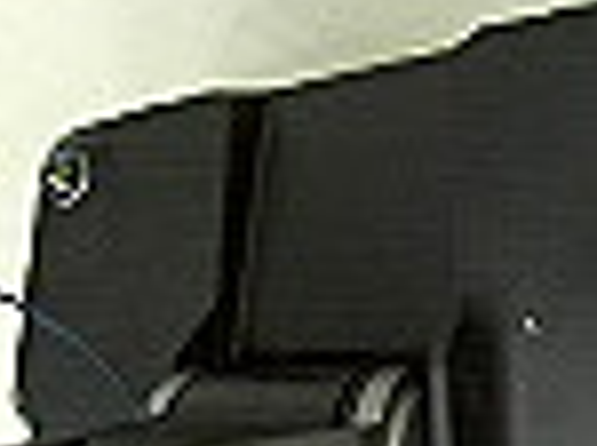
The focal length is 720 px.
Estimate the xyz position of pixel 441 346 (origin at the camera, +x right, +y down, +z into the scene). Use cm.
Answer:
(8.4, 7.2, 41.4)

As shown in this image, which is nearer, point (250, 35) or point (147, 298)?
point (147, 298)

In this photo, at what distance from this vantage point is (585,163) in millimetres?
436

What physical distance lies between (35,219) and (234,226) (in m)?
0.223

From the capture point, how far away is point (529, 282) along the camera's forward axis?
1.423 feet

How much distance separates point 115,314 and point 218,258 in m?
0.113

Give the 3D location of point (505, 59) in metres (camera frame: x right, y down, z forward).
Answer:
(0.137, -0.108, 0.474)

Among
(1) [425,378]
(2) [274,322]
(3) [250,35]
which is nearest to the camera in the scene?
(1) [425,378]

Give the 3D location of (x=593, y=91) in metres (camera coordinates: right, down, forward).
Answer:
(0.184, -0.082, 0.443)

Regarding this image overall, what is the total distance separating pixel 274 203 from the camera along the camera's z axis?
1.984 feet

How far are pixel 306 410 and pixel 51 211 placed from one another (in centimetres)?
38.9

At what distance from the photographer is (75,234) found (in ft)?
2.182

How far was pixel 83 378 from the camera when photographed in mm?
621

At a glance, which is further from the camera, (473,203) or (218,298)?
(218,298)

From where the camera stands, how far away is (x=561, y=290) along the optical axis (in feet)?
1.394

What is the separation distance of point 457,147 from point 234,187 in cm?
19.9

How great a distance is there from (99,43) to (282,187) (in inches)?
22.63

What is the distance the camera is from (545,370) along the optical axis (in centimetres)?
41.8

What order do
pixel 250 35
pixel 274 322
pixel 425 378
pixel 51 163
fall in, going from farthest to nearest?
pixel 250 35, pixel 51 163, pixel 274 322, pixel 425 378

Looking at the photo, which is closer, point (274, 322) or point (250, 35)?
point (274, 322)

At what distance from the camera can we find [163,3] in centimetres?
101.2

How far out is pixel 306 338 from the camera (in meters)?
0.543

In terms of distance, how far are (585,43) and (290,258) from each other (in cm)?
26.8
